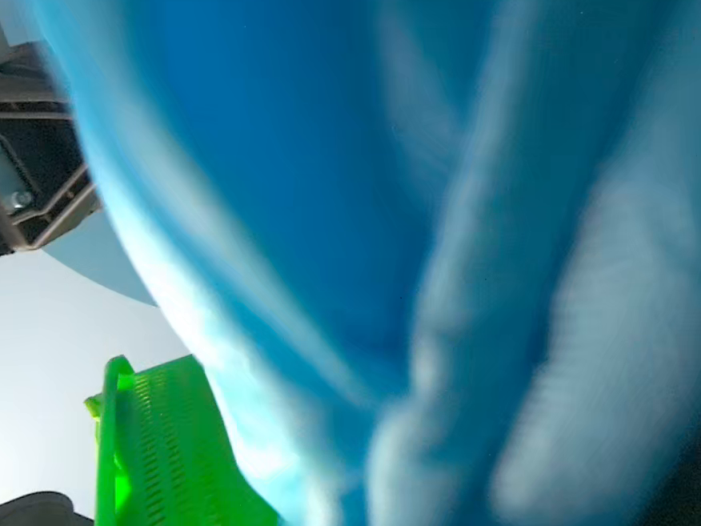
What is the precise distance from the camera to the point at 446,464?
77 mm

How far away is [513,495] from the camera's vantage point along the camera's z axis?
75mm

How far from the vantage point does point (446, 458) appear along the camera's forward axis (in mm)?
77

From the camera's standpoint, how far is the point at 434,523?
0.08 metres
